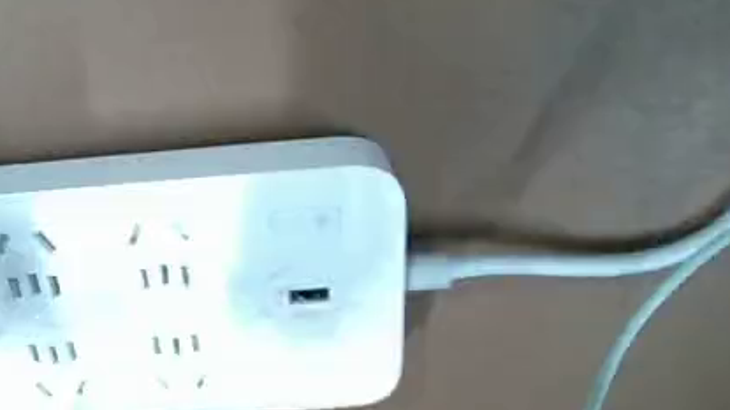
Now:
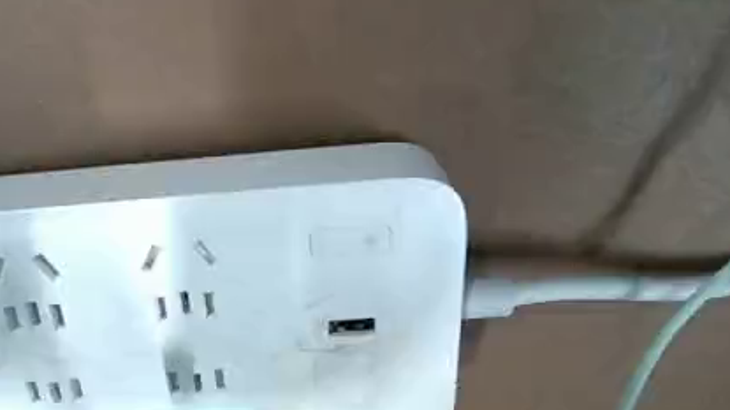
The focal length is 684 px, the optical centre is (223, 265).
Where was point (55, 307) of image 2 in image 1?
[52, 278]
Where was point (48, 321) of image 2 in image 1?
[46, 290]
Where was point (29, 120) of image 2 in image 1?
[30, 116]
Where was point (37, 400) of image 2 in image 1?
[37, 361]
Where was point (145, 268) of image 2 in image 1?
[130, 243]
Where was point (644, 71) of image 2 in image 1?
[561, 75]
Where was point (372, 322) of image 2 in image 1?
[326, 292]
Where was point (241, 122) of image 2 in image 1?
[214, 118]
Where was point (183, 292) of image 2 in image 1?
[163, 265]
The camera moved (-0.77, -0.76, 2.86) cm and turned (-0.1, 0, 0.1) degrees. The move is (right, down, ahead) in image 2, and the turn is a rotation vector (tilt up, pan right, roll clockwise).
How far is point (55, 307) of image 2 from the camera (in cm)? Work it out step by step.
Same point in image 1: (52, 278)
Lens distortion: small
Without the rotation = (52, 278) rotated by (0.1, 0, -0.1) degrees = (52, 277)
Parallax in y = 277 − 307 = -30 px
Pixels from centre = 277 − 265 = 12 px
Depth = (focal length × move down − pixels from centre × move ahead) / parallax = (684 × (-0.76) − 12 × 2.86) / (-30) = (-519.84 − 34.32) / (-30) = -554.16 / (-30) = 18.5 cm
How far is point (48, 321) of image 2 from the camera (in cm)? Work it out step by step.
Same point in image 1: (46, 290)
Lens distortion: small
Without the rotation = (46, 290) rotated by (0.1, 0, -0.1) degrees = (46, 289)
Parallax in y = 289 − 321 = -32 px
Pixels from centre = 289 − 265 = 24 px
Depth = (focal length × move down − pixels from centre × move ahead) / parallax = (684 × (-0.76) − 24 × 2.86) / (-32) = (-519.84 − 68.64) / (-32) = -588.48 / (-32) = 18.4 cm
